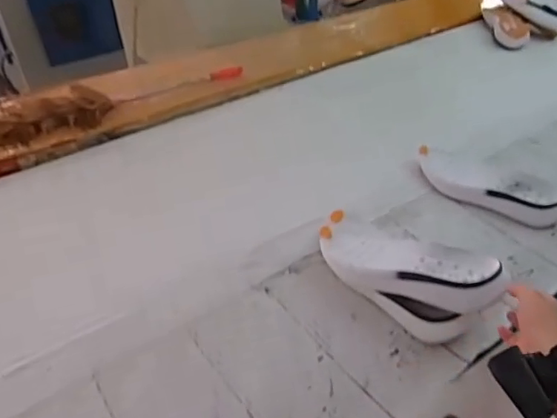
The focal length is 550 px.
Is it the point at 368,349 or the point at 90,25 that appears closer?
the point at 368,349

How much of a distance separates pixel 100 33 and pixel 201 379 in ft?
7.047

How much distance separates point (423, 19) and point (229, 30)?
0.551m

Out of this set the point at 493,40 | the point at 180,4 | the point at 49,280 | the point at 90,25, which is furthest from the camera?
the point at 90,25

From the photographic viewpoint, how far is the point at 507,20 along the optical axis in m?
1.377

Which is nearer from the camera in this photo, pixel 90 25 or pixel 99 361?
pixel 99 361

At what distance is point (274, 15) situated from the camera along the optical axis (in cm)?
157.0

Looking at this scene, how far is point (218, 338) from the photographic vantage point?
743 mm

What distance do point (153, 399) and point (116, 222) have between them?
38.5 cm

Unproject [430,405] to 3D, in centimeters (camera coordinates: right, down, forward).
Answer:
(18.2, 23.5, 63.5)

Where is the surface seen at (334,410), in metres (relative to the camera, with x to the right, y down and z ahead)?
(0.067, 0.241, 0.650)

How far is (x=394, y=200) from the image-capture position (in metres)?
0.938

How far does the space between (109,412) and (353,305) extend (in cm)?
33.2

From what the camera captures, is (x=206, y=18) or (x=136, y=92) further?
(x=206, y=18)

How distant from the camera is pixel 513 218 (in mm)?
880

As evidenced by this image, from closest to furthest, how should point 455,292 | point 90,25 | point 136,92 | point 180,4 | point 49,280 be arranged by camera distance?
point 455,292 < point 49,280 < point 136,92 < point 180,4 < point 90,25

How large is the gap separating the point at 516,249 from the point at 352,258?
270 mm

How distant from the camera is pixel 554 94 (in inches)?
45.84

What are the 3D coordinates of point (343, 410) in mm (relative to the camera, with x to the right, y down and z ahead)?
(78, 241, 649)

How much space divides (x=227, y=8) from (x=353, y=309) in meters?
1.094

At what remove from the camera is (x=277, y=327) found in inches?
29.60

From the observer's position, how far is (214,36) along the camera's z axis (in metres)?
1.627

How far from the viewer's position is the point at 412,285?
696 mm
